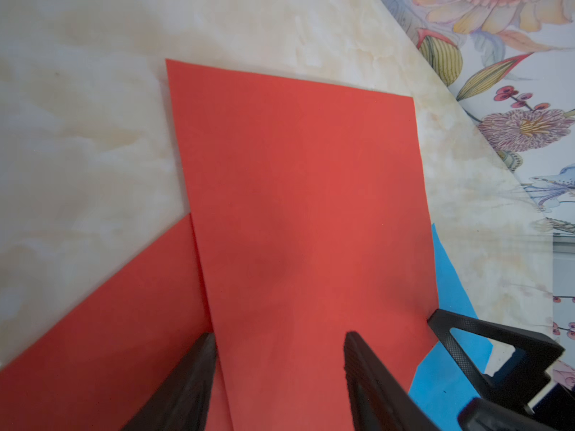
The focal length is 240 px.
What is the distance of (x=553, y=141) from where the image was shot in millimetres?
283

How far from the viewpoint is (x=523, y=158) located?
32.5 cm

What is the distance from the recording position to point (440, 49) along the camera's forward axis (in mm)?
208

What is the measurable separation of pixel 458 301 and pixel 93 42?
12.03 inches

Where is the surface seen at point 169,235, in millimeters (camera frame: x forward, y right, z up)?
(89, -44, -7)

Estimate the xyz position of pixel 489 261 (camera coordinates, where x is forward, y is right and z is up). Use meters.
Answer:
(0.293, 0.238, -0.051)

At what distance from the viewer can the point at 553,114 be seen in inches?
9.70

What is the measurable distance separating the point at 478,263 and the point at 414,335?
147mm

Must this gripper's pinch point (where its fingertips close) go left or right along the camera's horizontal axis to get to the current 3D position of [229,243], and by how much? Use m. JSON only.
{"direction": "left", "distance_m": 0.023}

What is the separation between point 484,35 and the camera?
0.19 m

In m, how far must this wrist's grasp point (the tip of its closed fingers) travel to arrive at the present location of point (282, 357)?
0.03

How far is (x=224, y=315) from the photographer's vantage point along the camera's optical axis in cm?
10.1

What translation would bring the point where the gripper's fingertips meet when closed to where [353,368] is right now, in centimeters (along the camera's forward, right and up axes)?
(-1.0, 2.5, -0.2)

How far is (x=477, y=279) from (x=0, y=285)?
35.5 centimetres

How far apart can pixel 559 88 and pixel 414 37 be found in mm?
139

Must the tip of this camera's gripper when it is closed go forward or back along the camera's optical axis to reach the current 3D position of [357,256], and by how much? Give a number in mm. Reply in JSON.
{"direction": "forward", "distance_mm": 55}

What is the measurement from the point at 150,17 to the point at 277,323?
0.13 m

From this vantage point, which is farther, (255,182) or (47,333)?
(255,182)

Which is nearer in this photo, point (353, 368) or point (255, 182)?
point (353, 368)

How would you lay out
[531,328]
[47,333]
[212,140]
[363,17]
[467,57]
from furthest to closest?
[531,328]
[467,57]
[363,17]
[212,140]
[47,333]

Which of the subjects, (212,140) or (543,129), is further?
(543,129)

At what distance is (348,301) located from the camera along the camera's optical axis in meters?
0.14

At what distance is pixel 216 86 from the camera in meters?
0.10

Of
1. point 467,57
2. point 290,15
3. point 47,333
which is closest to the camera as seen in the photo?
point 47,333

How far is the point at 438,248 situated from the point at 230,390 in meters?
0.20

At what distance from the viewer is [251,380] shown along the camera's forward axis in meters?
0.11

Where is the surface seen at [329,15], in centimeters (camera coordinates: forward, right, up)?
(14.4, 2.5, 11.4)
